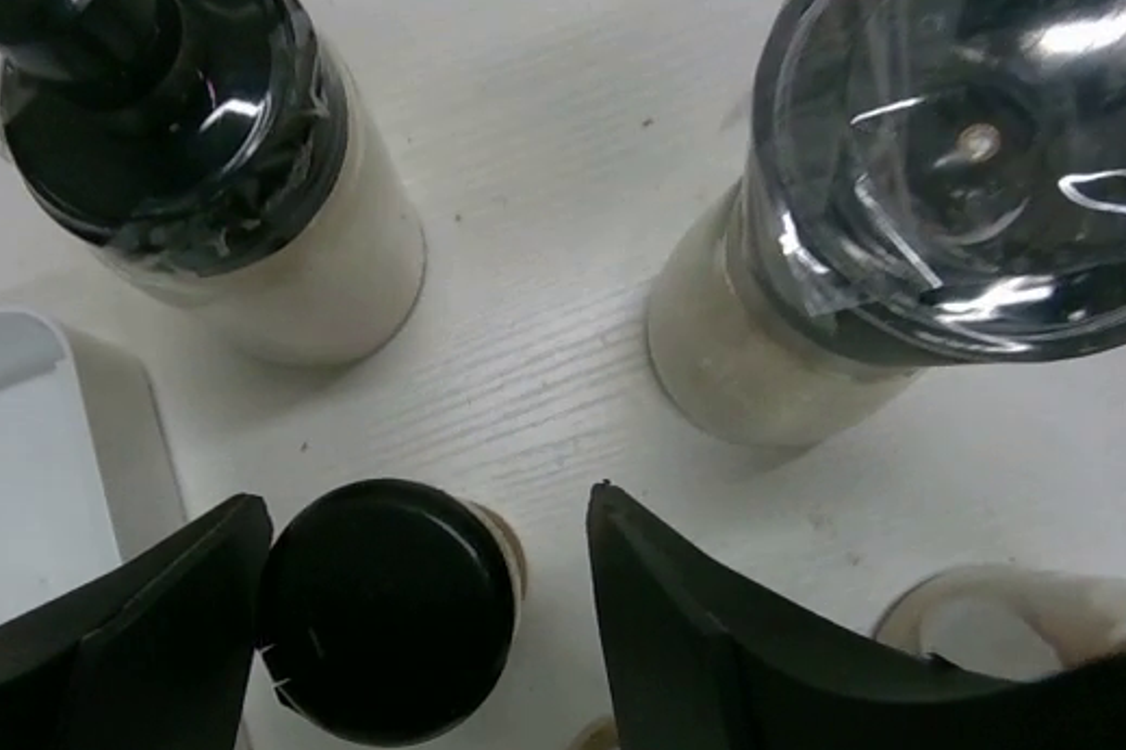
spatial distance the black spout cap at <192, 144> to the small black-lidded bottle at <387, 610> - 8.0 centimeters
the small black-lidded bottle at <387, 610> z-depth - 12.9 centimeters
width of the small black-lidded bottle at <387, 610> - 3.9 centimeters
